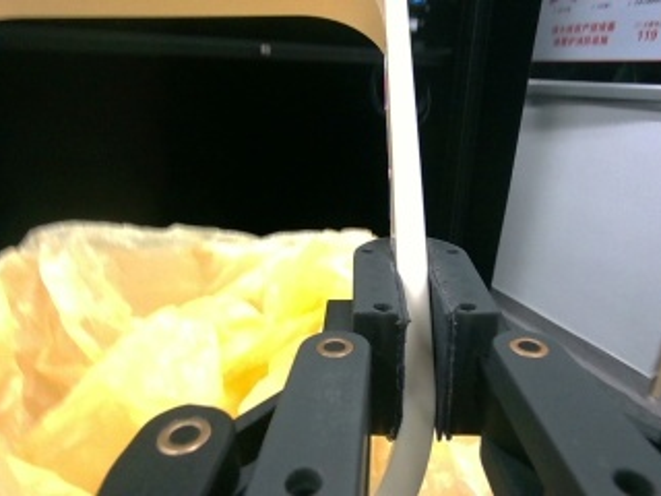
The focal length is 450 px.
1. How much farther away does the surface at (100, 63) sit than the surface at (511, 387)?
1.096 m
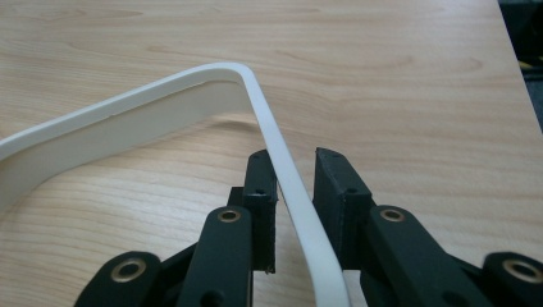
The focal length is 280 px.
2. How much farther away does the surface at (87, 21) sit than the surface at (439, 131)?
0.122 m
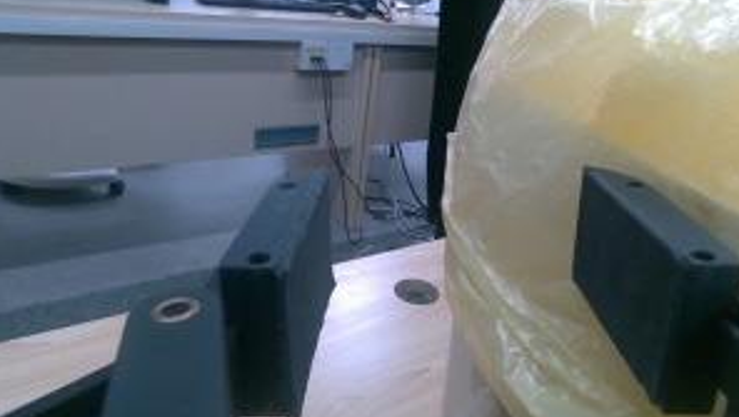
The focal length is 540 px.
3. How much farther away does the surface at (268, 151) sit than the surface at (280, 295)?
1.558 m
